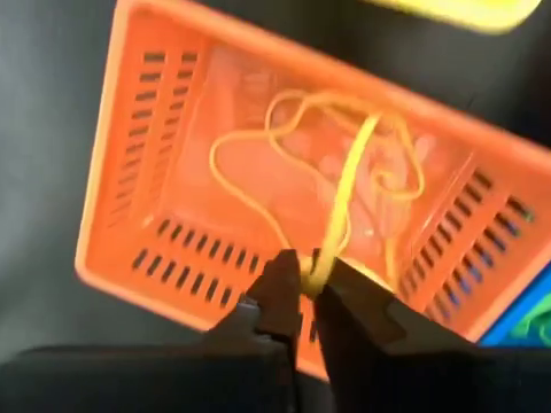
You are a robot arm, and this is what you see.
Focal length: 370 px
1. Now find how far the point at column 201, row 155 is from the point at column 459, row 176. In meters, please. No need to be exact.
Around 0.12 m, point to point.
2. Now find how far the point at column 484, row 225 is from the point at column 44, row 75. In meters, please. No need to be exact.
Around 0.21 m, point to point.
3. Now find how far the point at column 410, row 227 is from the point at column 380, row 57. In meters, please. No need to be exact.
Around 0.08 m, point to point.
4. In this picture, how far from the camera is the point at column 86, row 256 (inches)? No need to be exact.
Roughly 6 in from the viewpoint.
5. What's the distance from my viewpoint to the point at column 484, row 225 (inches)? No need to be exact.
About 6 in from the camera.
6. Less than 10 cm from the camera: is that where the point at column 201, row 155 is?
No
